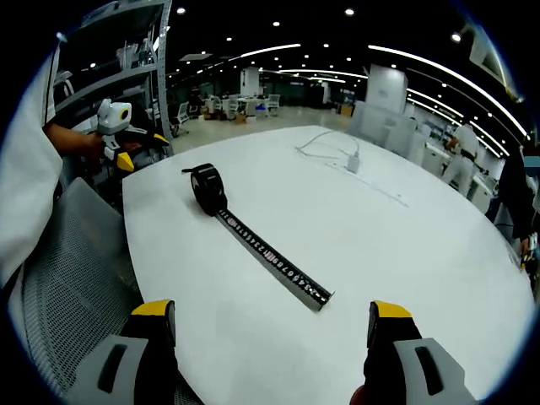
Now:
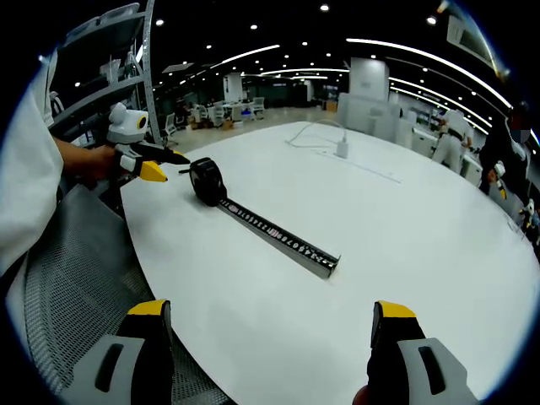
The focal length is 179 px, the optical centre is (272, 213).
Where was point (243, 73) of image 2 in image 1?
[261, 69]
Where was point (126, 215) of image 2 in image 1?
[125, 212]
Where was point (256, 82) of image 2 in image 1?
[274, 78]
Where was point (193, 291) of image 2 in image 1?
[183, 307]
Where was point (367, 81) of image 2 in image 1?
[385, 90]
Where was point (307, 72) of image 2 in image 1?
[325, 74]
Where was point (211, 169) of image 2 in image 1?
[212, 178]
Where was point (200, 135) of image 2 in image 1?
[212, 126]
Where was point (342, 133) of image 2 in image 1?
[354, 146]
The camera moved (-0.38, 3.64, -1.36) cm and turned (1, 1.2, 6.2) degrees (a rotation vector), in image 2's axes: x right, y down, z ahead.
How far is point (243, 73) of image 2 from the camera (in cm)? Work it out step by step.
Same point in image 1: (261, 69)
Lens distortion: too large to triangulate
Depth ~ 427.1 cm
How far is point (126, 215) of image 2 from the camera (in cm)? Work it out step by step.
Same point in image 1: (125, 212)
Lens distortion: too large to triangulate
Depth ~ 32.8 cm
